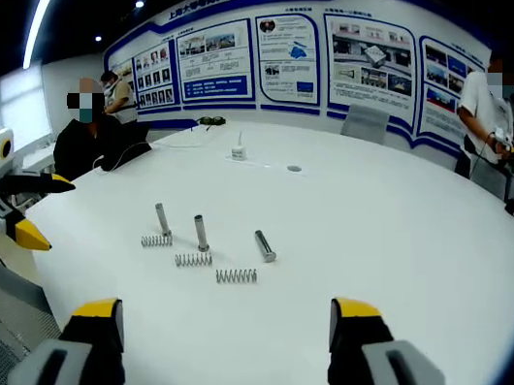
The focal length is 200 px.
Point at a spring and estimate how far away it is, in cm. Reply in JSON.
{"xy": [240, 275], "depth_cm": 25.0}
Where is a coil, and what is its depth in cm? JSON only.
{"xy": [149, 241], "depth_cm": 31.6}
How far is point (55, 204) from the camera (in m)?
0.468
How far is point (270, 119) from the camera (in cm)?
222.4
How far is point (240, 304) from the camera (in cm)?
21.7
